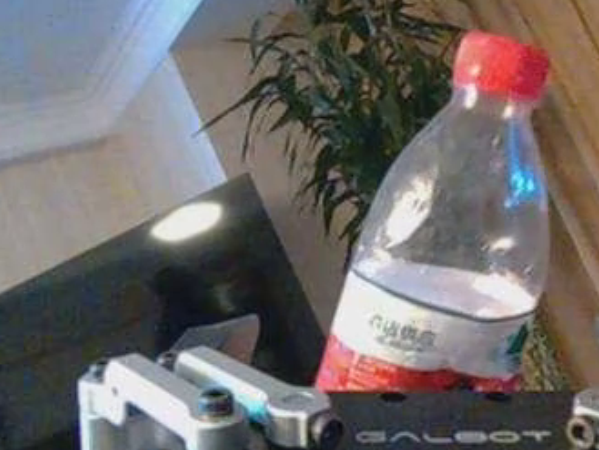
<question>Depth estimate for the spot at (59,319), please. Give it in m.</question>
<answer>2.50</answer>
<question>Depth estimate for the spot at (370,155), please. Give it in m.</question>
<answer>2.10</answer>
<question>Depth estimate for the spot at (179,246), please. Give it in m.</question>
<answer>2.53</answer>
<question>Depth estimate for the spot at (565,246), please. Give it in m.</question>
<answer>2.55</answer>
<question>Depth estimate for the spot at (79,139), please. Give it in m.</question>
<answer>3.46</answer>
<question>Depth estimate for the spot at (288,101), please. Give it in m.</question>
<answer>2.17</answer>
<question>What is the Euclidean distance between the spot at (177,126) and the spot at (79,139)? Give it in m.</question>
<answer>0.72</answer>
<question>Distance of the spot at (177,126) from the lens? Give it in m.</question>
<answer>2.97</answer>
